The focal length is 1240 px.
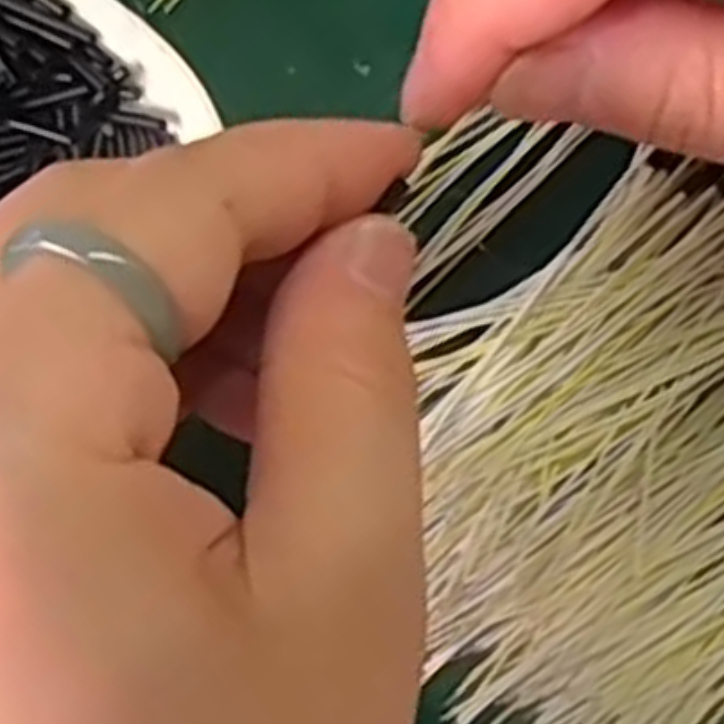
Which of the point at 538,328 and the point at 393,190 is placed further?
the point at 538,328

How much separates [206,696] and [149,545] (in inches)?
0.55

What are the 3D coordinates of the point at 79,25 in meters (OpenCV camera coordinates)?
(-0.051, -0.061, 0.219)

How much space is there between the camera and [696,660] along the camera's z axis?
20.0 cm

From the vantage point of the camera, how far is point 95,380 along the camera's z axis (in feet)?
0.370

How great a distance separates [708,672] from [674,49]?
10.2cm

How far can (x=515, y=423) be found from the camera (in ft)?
0.663

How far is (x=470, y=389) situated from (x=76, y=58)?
92 millimetres

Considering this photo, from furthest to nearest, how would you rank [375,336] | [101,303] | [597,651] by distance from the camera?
[597,651]
[375,336]
[101,303]

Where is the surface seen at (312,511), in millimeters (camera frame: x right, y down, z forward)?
(-5, 15, 130)

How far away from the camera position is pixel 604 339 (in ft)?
0.668

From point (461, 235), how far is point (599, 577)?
2.53 inches

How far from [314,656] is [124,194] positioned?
0.049m

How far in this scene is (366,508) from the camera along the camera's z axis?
0.132 meters

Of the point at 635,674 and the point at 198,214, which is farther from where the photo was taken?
the point at 635,674

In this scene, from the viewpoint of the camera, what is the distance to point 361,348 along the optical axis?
144 millimetres

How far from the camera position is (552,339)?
0.675 feet

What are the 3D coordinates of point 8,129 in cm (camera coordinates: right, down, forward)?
(-6.4, -4.2, 21.9)

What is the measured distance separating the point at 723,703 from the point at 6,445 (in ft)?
0.441

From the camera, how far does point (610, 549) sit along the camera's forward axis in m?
0.200

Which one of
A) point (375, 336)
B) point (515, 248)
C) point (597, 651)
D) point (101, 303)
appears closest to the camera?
point (101, 303)

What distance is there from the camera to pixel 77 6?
8.52 inches

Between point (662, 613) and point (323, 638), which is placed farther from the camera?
point (662, 613)
